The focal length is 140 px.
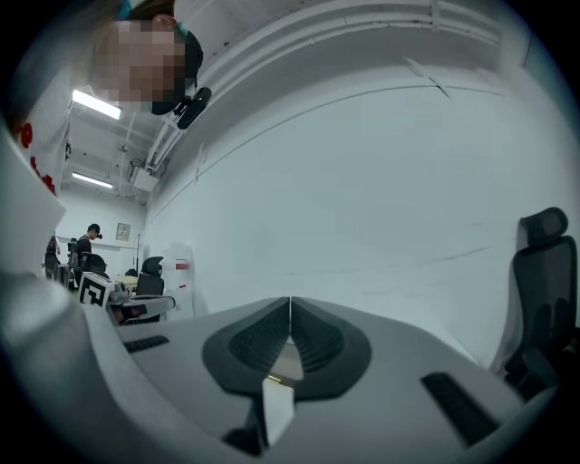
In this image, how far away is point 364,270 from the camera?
0.510 metres

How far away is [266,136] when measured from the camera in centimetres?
90.3

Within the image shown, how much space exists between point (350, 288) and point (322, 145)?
29.30 inches

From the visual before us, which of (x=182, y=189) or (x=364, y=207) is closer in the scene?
(x=364, y=207)

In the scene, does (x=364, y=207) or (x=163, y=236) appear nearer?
(x=364, y=207)

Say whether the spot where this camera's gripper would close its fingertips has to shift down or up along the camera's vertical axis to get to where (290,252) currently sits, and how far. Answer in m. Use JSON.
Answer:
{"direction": "down", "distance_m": 0.057}

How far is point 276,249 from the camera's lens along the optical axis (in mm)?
716

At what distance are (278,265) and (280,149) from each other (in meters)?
0.718

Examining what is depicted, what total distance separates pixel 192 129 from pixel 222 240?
2289 mm

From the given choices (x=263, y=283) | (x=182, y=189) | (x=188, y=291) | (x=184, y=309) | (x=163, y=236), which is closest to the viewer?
(x=263, y=283)

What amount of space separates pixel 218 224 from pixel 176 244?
1.719 feet

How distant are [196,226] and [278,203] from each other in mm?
931

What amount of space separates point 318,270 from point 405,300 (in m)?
0.390

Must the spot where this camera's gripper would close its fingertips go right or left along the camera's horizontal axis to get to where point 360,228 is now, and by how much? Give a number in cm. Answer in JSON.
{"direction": "right", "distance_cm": 30.1}

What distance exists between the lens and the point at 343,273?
548 millimetres

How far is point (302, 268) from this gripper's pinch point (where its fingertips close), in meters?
0.550

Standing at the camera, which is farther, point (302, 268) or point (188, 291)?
point (188, 291)

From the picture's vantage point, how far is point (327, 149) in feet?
2.192

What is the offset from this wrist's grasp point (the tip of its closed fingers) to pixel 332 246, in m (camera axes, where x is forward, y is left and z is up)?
(0.484, -0.189, -0.016)

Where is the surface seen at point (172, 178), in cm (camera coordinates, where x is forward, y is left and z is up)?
(185.4, 205.9, 89.5)

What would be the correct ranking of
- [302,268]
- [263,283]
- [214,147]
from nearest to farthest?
[302,268] → [263,283] → [214,147]

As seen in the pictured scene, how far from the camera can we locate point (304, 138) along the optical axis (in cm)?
75.0

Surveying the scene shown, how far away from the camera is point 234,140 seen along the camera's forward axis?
44.39 inches

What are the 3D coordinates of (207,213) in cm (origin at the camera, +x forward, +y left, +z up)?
(108.0, 72.4, 14.8)

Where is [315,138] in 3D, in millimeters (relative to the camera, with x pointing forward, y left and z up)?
(710, -145, 544)

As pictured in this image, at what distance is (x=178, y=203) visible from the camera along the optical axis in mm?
1513

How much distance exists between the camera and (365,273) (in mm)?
507
